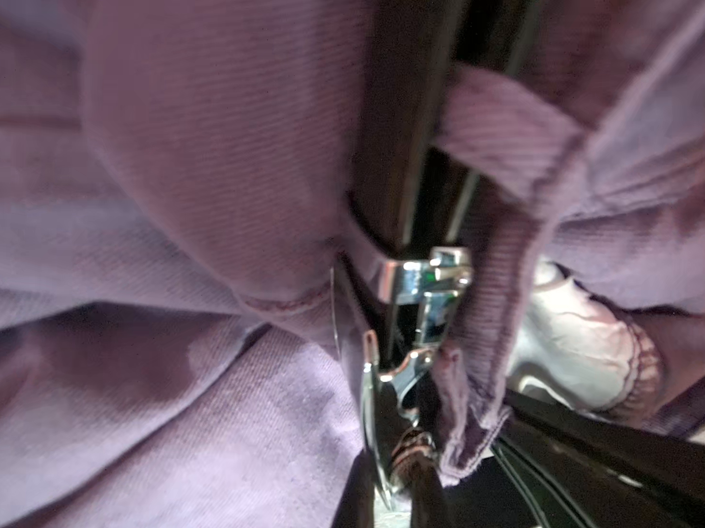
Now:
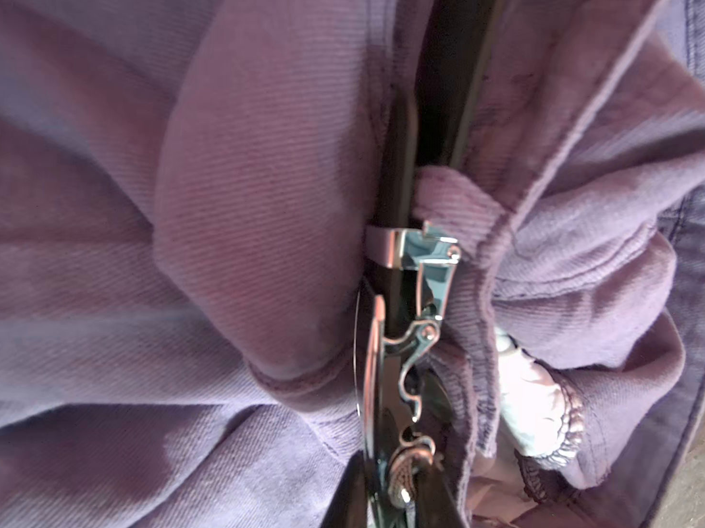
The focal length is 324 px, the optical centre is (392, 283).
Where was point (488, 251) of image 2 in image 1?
moved
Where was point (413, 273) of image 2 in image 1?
moved
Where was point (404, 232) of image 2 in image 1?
moved
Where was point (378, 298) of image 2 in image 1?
moved
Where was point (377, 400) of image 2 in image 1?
moved
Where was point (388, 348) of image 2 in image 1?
moved
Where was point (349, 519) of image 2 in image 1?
on the gripper
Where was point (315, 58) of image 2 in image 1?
out of view
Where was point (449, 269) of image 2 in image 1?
moved
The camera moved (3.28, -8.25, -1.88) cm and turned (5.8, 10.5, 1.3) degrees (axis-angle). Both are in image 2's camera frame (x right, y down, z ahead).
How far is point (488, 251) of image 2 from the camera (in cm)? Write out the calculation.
Match in image 1: it moved, so can't triangulate
Depth by eye ≈ 7.4 cm
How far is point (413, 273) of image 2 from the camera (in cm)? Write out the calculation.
Match in image 1: it moved, so can't triangulate
Depth by eye ≈ 7.7 cm
